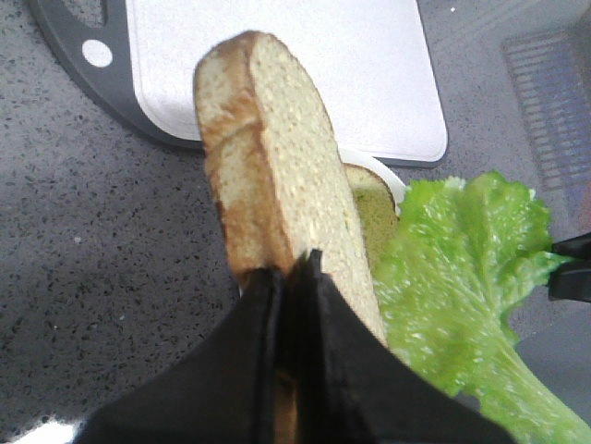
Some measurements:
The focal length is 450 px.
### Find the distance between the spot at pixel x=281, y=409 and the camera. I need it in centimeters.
about 10.8 cm

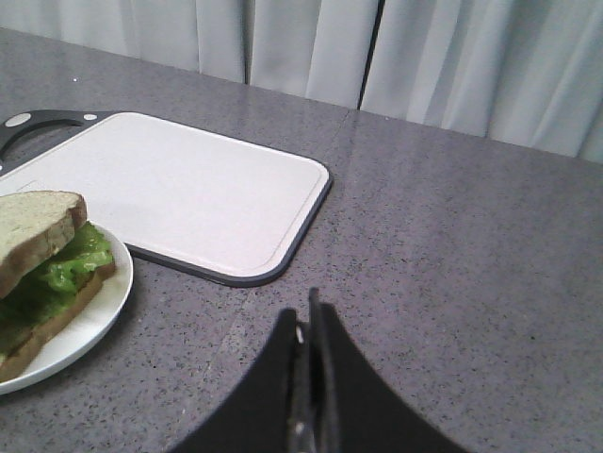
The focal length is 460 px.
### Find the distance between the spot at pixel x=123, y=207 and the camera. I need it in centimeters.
about 45.5 cm

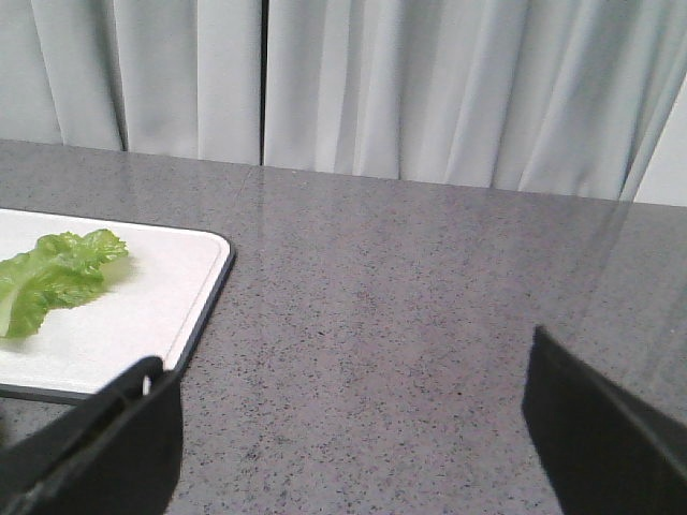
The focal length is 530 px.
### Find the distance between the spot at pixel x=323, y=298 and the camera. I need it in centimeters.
about 50.8 cm

